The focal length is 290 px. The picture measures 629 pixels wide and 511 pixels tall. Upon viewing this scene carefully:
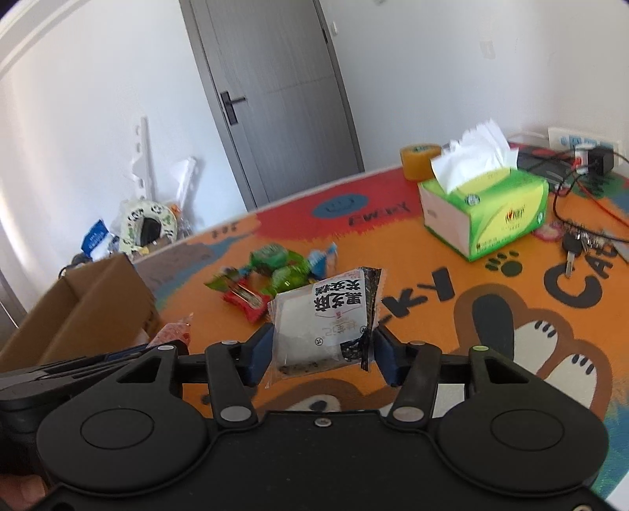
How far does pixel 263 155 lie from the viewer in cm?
179.9

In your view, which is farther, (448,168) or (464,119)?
(464,119)

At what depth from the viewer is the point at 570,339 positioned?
0.524 ft

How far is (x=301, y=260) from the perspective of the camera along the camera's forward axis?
0.30 meters

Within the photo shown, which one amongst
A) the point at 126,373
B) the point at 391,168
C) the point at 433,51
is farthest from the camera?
the point at 433,51

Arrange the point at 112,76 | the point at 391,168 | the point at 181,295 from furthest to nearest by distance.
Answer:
the point at 112,76, the point at 391,168, the point at 181,295

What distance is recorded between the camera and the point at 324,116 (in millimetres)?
1778

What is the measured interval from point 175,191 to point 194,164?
258 mm

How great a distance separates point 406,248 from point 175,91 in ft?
6.02

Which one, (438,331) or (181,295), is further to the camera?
(181,295)

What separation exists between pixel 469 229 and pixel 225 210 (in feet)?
6.06

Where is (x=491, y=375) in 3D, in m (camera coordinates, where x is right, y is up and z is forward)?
(0.053, -0.036, 0.077)

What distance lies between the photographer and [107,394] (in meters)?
0.05

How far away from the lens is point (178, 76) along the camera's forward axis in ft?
4.63

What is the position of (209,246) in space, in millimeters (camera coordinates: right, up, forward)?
(-194, 24, 482)

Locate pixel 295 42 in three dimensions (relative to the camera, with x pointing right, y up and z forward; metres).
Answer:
(-0.169, 1.388, 1.497)

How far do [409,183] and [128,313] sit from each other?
1.524ft

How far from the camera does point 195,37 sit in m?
1.32

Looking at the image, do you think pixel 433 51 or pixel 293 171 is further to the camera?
pixel 293 171

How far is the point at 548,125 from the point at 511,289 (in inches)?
23.01

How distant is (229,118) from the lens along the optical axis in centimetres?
163.3

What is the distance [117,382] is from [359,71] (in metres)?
1.74

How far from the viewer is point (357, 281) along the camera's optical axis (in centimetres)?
14.0
